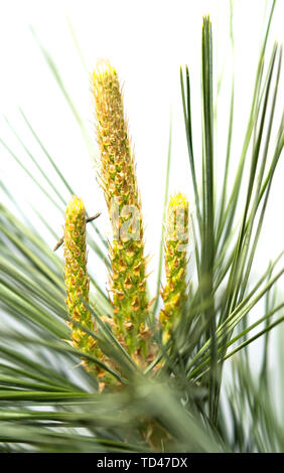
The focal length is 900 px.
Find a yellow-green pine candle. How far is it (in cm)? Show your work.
Position in the image: (121, 211)
Edge pixels: (105, 60), (137, 354)
Size in the image = sqrt((137 - 105)^2 + (354 - 60)^2) = 296 px
Actual size: about 10.5 cm
Distance from the camera = focal length * actual size / size in the image = 900 * 10.5 / 296 = 31.9 cm
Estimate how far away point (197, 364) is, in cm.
33.2
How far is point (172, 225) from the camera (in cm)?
32.1
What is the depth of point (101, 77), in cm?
31.6
